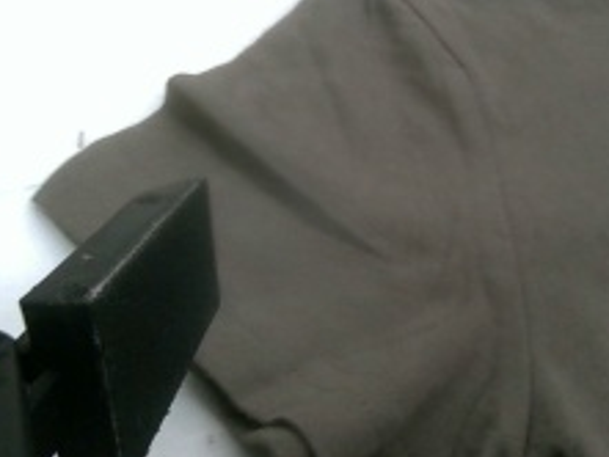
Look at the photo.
The depth of the surface at (x=15, y=97) is 17 centimetres.
Of the surface at (x=205, y=59) and the surface at (x=552, y=232), the one in front from the camera's view is the surface at (x=552, y=232).
The surface at (x=260, y=276) is at a depth of 14 centimetres.
